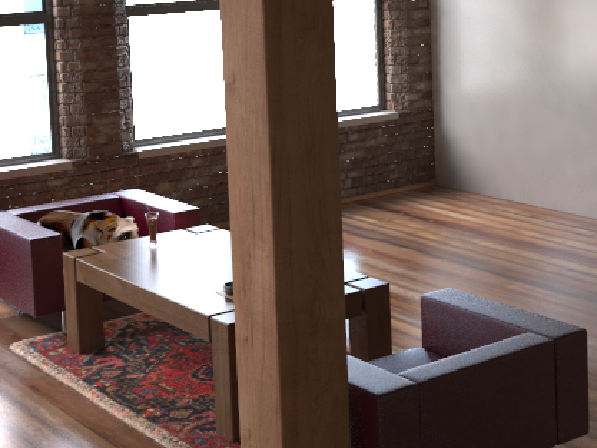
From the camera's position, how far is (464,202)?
1032cm

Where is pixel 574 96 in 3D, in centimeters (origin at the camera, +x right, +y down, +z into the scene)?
(210, -95, 948)

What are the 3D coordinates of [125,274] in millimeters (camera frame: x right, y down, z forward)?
(-869, 242, 6623)

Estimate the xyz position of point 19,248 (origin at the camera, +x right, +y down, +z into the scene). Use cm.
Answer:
(-157, 12, 743)

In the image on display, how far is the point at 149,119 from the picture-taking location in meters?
9.62

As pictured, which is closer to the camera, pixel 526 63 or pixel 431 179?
pixel 526 63

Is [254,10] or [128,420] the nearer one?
[254,10]

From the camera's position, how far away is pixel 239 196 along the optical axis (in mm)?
4553

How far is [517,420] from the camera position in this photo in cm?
505

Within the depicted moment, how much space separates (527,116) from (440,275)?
223 centimetres

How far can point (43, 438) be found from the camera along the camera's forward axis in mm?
6067

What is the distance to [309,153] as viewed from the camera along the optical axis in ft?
14.5

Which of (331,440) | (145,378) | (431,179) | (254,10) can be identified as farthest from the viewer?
(431,179)

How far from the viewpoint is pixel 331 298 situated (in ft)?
15.1

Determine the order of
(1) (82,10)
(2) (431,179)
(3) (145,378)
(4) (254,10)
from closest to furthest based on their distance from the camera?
(4) (254,10) < (3) (145,378) < (1) (82,10) < (2) (431,179)

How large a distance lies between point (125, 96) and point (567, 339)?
16.4 ft

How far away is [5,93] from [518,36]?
3.92 metres

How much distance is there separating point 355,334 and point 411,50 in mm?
4922

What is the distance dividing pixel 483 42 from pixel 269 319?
20.4ft

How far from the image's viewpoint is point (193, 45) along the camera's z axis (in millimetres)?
9716

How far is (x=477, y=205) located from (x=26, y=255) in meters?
4.11

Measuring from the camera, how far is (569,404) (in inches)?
205

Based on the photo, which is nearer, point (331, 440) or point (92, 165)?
point (331, 440)
